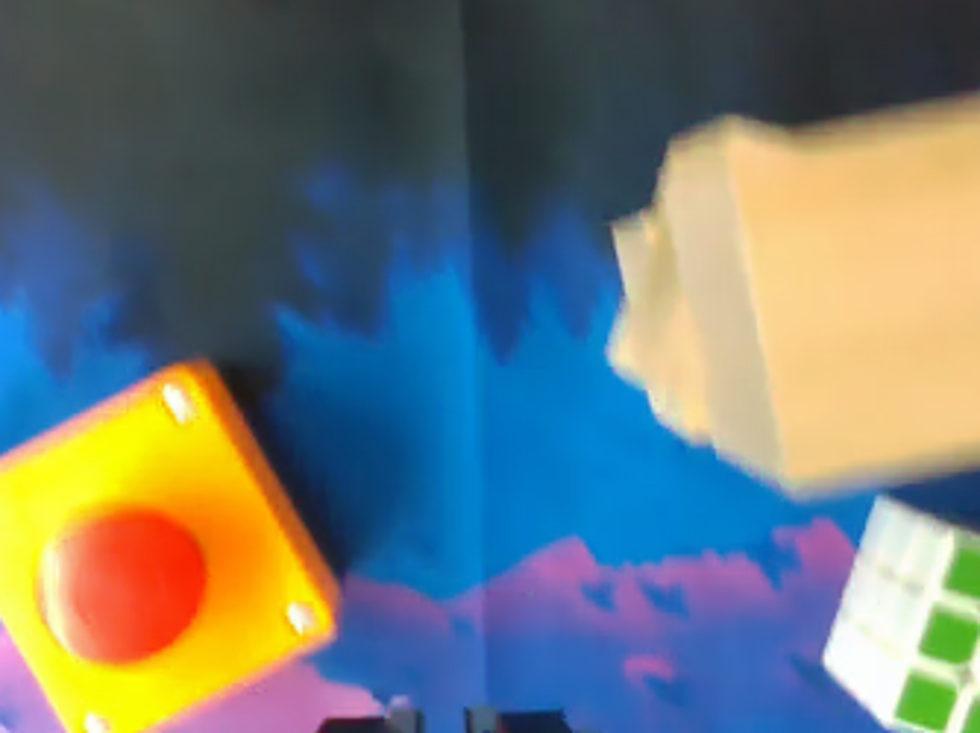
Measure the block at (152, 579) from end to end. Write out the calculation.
Real size ≈ 7.9 cm
Endpoints: (70, 423), (215, 697)
Apparent size = √((215 - 70)² + (697 - 423)²) = 310 px
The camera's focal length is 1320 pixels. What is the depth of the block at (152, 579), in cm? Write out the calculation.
Distance from the camera = focal length · real size / apparent size = 1320 · 7.9 / 310 = 33.6 cm
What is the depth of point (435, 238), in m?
0.393
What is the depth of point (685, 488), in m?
0.401
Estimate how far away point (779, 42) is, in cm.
39.3
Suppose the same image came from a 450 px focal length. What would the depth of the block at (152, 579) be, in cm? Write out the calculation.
Distance from the camera = focal length · real size / apparent size = 450 · 7.9 / 310 = 11.5 cm
